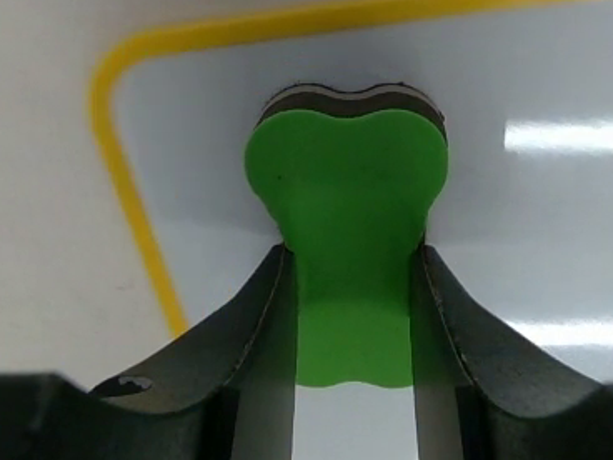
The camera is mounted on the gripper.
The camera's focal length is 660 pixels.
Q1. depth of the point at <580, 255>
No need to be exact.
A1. Seen from the camera, the point at <580, 255> lies at a depth of 6 inches.

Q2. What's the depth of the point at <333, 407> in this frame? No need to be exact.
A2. From where the picture was taken, the point at <333, 407> is about 8 inches away.

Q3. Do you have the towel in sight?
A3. nope

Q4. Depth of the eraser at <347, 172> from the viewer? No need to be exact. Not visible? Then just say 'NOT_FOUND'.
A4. The z-distance from the camera to the eraser at <347, 172> is 5 inches.

